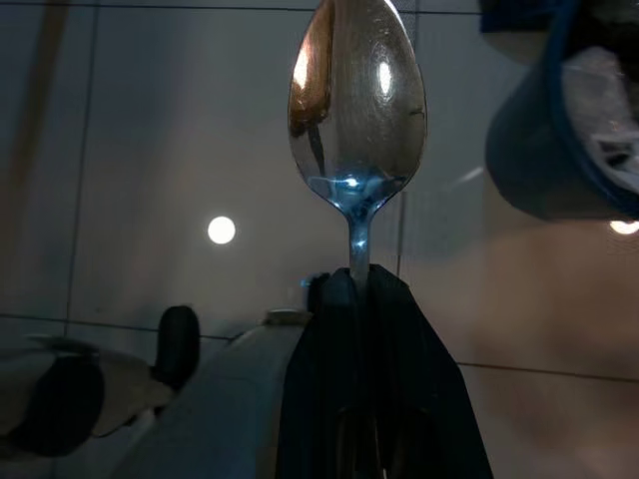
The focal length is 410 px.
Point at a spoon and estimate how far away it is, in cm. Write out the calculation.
Pixel: (355, 121)
Edge pixels: (290, 143), (424, 143)
Size in pixels = 424 - 290 = 134 px
Real size: about 3.9 cm
Depth = focal length * real size / size in pixels = 410 * 3.9 / 134 = 11.9 cm
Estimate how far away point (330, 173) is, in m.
0.116
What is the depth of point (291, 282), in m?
0.631
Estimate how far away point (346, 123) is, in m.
0.113
